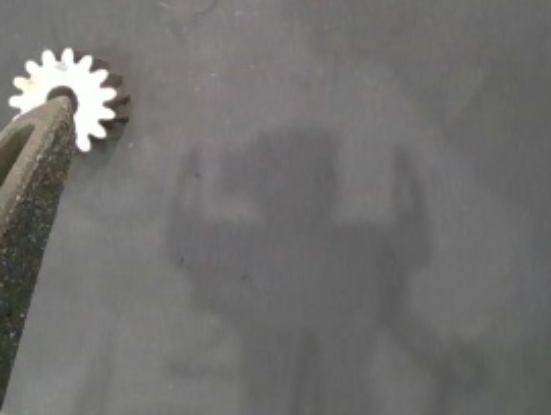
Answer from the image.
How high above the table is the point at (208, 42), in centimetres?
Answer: 0.0
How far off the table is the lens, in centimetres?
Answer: 33.7
